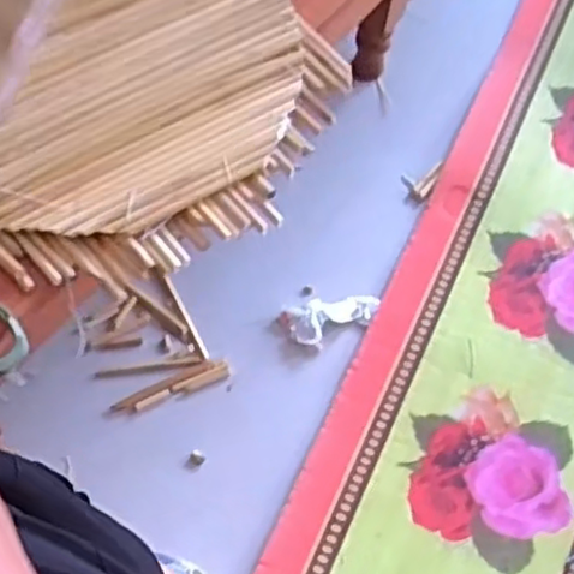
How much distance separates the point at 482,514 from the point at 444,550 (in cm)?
5.2

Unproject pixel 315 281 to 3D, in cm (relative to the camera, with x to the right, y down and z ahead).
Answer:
(3.0, -0.3, 90.8)

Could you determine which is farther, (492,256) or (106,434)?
(492,256)

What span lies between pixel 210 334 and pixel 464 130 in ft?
1.235

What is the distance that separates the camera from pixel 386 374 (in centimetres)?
84.9

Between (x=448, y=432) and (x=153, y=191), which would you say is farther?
(x=448, y=432)

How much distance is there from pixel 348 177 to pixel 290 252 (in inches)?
4.75

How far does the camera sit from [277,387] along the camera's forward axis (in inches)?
33.28

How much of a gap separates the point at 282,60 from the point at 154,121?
11.9 cm

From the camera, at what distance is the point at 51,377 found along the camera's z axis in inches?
32.70

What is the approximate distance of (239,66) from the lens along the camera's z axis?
0.716 metres

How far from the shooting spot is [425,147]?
0.990m

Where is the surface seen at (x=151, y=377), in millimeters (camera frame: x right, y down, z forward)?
(-134, 92, 842)

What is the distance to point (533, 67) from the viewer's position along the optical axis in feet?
3.398

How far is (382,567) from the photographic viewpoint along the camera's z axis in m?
0.759

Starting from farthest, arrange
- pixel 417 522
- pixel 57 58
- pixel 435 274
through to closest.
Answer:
pixel 435 274, pixel 417 522, pixel 57 58

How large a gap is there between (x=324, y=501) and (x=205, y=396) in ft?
0.518

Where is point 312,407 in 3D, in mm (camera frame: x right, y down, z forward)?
(25, 121, 833)

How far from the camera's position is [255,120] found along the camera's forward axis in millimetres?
695

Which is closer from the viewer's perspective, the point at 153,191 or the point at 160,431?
the point at 153,191

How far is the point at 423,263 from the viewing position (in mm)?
910

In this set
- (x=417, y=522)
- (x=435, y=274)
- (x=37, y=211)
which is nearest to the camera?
(x=37, y=211)

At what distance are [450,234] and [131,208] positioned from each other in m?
0.406
